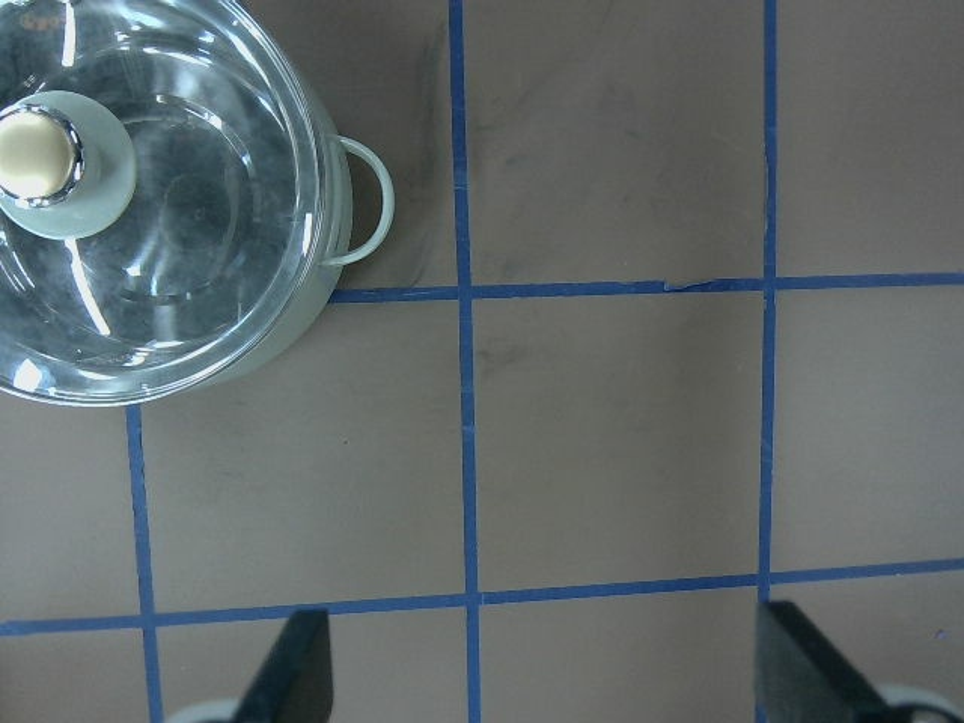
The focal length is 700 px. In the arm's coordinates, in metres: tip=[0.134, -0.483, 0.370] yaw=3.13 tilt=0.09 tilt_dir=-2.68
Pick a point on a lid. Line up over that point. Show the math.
Lid: pixel (166, 202)
Spot straight below the gripper: (462, 415)
Gap right in the image ≈ -0.182 m
Gap up in the image ≈ 0.145 m
Image right, in the arm's axes = (cos(yaw), sin(yaw)) = (cos(3.13), sin(3.13)) = (-1.000, 0.012)
Image up, in the arm's axes = (-sin(yaw), cos(yaw)) = (-0.012, -1.000)
Move = gap right × image right + gap up × image up = -0.182 × (-1.000, 0.012) + 0.145 × (-0.012, -1.000) = (0.180, -0.147) m
New position = tip + move = (0.134, -0.483) + (0.180, -0.147) = (0.314, -0.630) m
Distance to move = √(0.180² + (-0.147)²) = 0.232 m
Lined up to begin with (within 0.02 m)? 0.232 ≥ 0.02, so no
